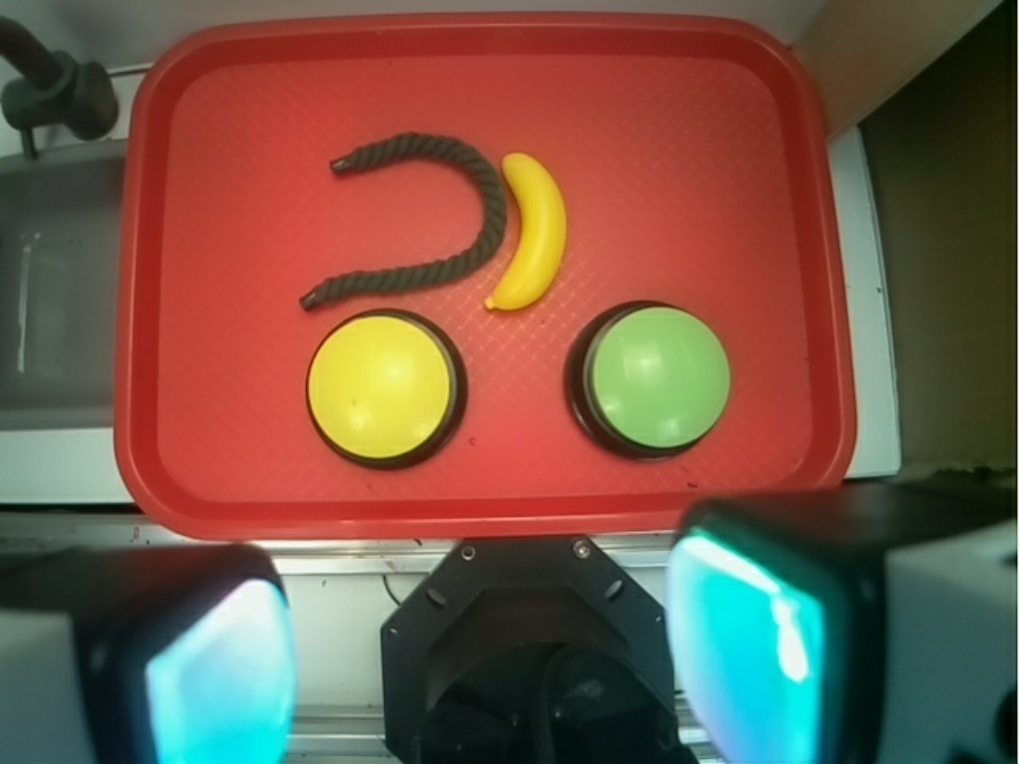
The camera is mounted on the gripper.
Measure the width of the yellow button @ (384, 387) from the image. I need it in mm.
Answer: Approximately 71 millimeters
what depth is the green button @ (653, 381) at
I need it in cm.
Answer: Approximately 25.4 centimeters
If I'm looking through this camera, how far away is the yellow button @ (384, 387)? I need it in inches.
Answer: Approximately 10.1 inches
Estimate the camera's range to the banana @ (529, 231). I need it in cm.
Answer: Approximately 27.4 centimeters
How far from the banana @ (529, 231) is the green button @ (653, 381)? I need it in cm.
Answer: Approximately 10.0 centimeters
